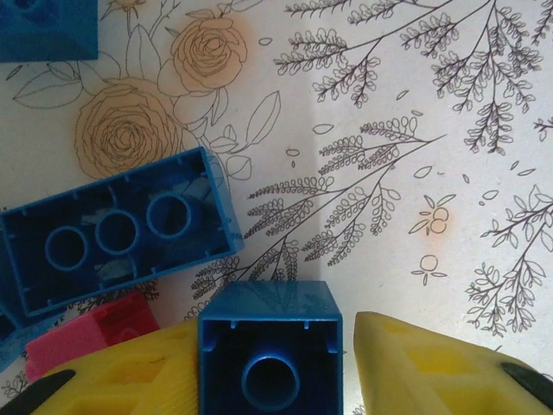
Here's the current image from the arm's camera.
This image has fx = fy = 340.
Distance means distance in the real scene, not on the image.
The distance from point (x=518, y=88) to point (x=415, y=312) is 8 centimetres.
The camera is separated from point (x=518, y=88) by 11 centimetres.
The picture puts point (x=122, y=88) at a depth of 12 centimetres.
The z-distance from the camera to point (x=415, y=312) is 11 centimetres.
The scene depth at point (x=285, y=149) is 12 centimetres.
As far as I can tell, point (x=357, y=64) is 12 centimetres from the camera.
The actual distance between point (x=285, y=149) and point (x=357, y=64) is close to 4 centimetres.
